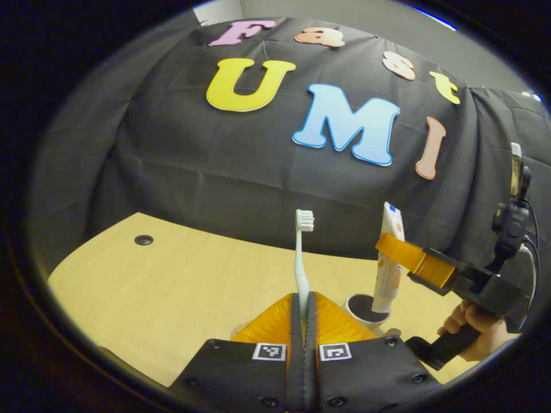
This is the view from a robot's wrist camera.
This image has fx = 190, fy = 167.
the desktop at (165, 287) depth value	30.4 cm.
depth of pixel (309, 195)	73.0 cm.
measured depth of pixel (280, 183)	72.1 cm.
pixel (317, 298)/pixel (165, 292) closer to camera	Pixel (317, 298).
camera depth of pixel (443, 146)	60.1 cm.
point-to-point distance the desktop at (165, 287)–pixel (317, 298)	34.5 cm.
distance pixel (286, 104) to pixel (280, 183)	37.5 cm.
dist pixel (165, 292) to pixel (443, 146)	126.3 cm.
